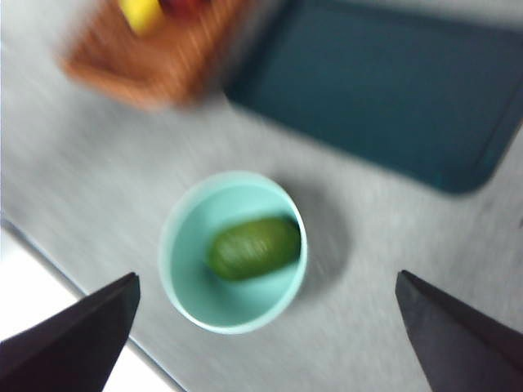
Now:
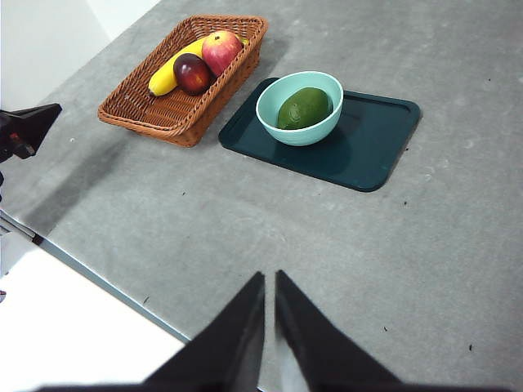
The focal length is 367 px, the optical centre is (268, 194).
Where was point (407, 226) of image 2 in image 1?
[522, 268]
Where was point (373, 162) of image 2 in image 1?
[467, 145]
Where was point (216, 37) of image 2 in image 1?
out of view
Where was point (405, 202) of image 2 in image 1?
[521, 223]
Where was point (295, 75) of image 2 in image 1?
out of view
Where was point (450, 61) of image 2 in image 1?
out of view
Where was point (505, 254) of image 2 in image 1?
out of view
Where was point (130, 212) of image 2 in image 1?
[119, 209]
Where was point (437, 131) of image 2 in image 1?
out of view
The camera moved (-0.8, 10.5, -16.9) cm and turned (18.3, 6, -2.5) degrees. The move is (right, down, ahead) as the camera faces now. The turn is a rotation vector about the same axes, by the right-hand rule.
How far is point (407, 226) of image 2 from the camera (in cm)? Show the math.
In image 1: (522, 268)
Lens distortion: small
Without the rotation = (522, 268) rotated by (-18.3, -6, 2.5) degrees = (490, 405)
Shift in y = 405 - 226 = 179 px
Pixels from centre = 405 - 194 = 211 px
Depth = (focal length * move down - pixels from centre * move ahead) / shift = (367 * 10.5 - 211 * (-16.9)) / 179 = (3853.5 - (-3565.9)) / 179 = 7419.4 / 179 = 41.4 cm
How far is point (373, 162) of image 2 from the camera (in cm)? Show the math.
In image 1: (467, 145)
Lens distortion: small
Without the rotation = (467, 145) rotated by (-18.3, -6, 2.5) degrees = (421, 271)
Shift in y = 271 - 162 = 109 px
Pixels from centre = 271 - 194 = 77 px
Depth = (focal length * move down - pixels from centre * move ahead) / shift = (367 * 10.5 - 77 * (-16.9)) / 109 = (3853.5 - (-1301.3)) / 109 = 5154.8 / 109 = 47.3 cm
